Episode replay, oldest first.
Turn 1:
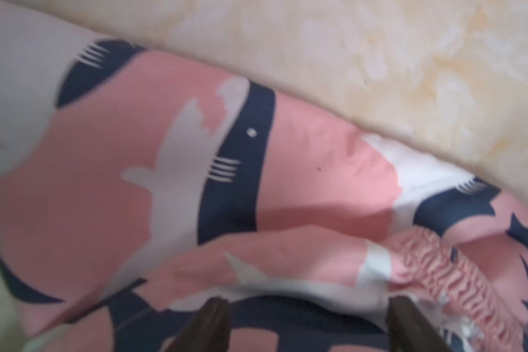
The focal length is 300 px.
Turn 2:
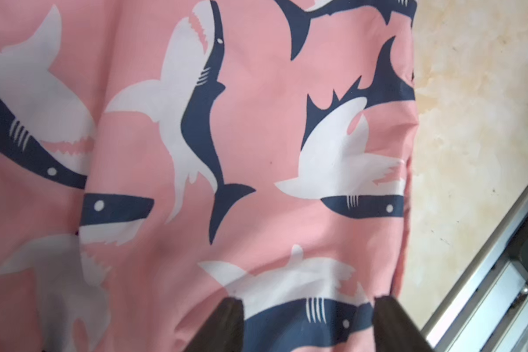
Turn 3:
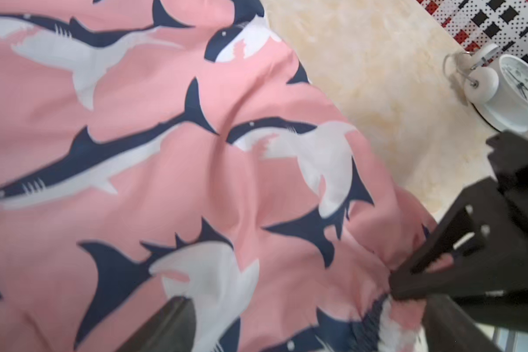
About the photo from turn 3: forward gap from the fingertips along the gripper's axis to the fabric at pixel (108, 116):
5 inches
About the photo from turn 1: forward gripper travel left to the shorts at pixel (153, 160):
2 inches
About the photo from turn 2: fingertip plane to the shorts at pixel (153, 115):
4 inches
